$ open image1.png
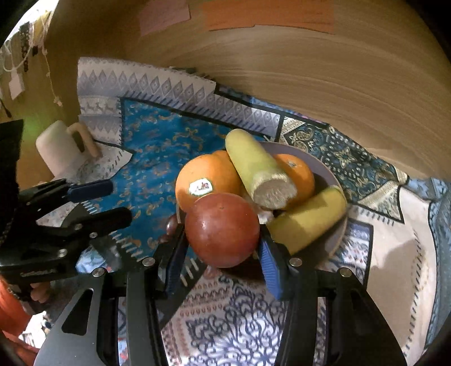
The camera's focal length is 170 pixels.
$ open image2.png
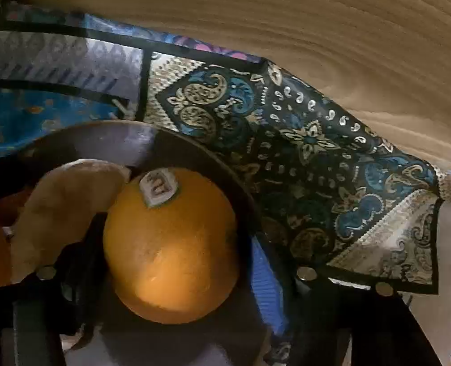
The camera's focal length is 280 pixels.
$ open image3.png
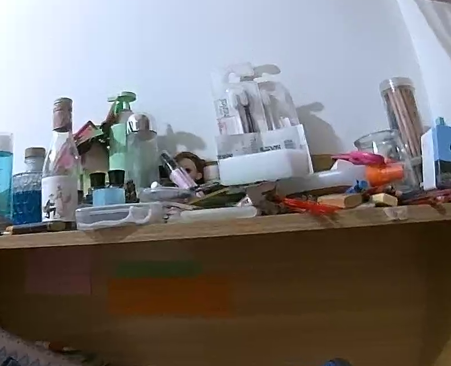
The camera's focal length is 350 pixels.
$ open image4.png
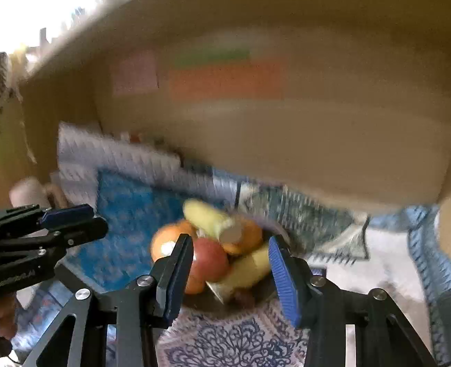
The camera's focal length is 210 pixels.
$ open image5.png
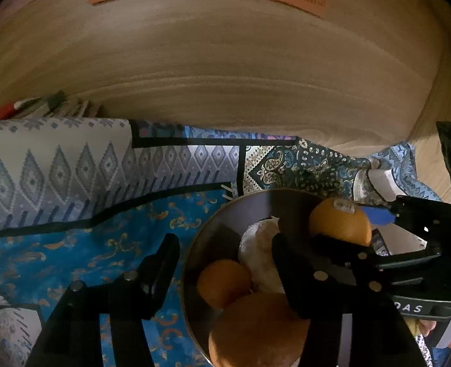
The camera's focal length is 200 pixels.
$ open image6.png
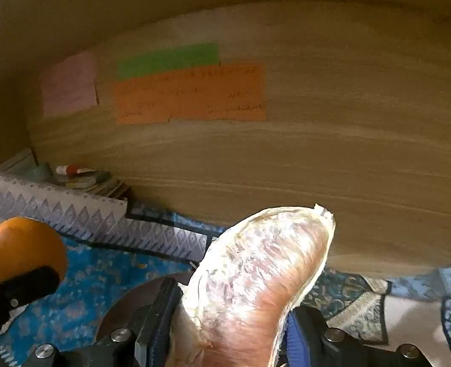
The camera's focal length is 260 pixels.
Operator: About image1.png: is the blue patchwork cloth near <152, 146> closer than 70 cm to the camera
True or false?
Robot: true
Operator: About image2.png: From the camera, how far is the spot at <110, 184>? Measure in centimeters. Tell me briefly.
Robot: Around 14.4 cm.
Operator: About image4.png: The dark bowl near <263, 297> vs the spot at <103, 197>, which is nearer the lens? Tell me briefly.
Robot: The dark bowl near <263, 297>, it seems.
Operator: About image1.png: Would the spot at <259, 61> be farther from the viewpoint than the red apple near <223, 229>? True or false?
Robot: true
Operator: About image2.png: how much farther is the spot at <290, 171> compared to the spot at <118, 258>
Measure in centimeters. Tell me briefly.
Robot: Around 9.7 cm deeper.
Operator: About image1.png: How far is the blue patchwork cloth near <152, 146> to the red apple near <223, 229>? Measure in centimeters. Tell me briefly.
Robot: Roughly 24.8 cm.
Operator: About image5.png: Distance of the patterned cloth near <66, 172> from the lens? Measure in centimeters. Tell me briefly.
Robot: I'd say 7.6 cm.
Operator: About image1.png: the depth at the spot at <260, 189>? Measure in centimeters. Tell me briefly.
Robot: I'd say 11.4 cm.
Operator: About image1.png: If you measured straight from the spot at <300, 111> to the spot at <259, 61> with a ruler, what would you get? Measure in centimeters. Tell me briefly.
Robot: approx 10.2 cm
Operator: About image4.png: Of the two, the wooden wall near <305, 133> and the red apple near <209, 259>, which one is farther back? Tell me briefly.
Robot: The wooden wall, by depth.
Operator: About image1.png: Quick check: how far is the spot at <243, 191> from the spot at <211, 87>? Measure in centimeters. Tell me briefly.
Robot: I get 17.2 cm.
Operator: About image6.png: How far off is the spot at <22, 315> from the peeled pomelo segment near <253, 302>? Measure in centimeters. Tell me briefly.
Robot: About 36.5 cm apart.
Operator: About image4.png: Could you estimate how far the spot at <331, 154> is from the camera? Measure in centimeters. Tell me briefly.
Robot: The camera is 30.9 cm from the spot at <331, 154>.
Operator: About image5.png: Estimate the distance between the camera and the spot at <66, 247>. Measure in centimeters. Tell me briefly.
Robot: Estimated at 9.0 cm.
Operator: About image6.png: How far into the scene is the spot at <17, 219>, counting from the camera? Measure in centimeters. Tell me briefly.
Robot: The spot at <17, 219> sits about 13.4 cm away.
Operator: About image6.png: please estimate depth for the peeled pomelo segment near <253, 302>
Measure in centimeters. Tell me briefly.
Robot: That's 9.3 cm.
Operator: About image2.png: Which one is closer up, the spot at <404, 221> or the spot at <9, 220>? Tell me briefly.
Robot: The spot at <9, 220>, I think.
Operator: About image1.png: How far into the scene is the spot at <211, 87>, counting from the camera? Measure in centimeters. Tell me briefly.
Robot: It's 22.9 cm away.
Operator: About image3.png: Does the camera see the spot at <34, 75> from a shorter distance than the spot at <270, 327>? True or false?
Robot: false
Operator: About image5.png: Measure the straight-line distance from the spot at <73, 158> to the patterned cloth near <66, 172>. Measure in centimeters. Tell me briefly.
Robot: It's about 0.8 cm.
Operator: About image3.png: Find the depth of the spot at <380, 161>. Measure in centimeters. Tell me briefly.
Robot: 33.3 cm from the camera.
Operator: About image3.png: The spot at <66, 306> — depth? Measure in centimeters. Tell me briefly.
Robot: 54.1 cm, roughly.
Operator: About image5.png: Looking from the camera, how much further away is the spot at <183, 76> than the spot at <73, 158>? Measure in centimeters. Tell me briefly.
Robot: About 6.9 cm further away.
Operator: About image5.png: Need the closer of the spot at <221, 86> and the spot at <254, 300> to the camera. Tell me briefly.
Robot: The spot at <254, 300>, I think.
